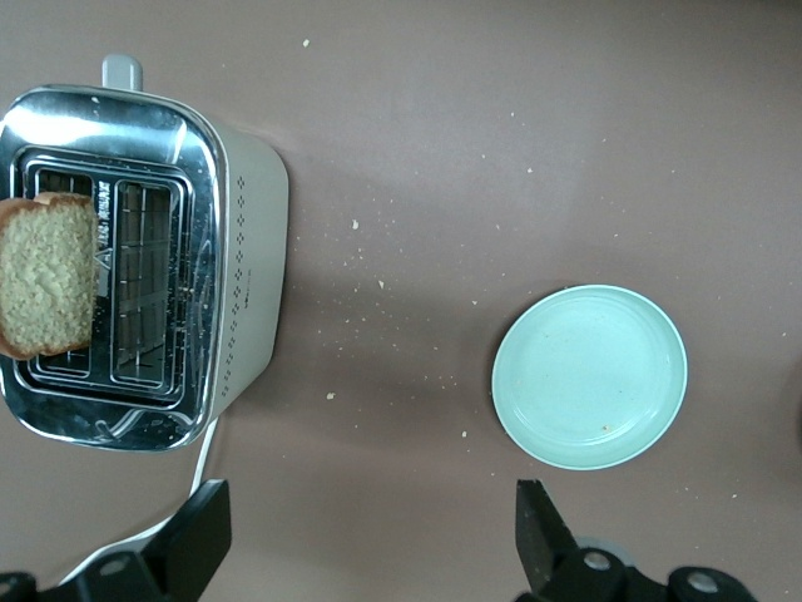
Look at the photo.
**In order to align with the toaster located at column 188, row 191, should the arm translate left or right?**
left

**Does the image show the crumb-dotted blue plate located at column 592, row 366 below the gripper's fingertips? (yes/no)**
No.

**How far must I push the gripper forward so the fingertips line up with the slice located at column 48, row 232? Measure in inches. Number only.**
5.8

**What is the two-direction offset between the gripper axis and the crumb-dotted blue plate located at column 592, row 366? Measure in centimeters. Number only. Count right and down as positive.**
[20.7, 3.2]

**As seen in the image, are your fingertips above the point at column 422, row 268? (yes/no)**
No.

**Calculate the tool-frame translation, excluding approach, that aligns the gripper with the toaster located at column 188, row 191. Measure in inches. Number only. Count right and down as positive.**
[-5.1, -4.9]

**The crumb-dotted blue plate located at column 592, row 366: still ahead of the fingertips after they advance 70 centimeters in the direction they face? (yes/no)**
No.

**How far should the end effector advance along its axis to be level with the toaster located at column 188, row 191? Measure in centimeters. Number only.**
16.0

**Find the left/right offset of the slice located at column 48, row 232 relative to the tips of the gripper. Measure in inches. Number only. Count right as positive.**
-8.5

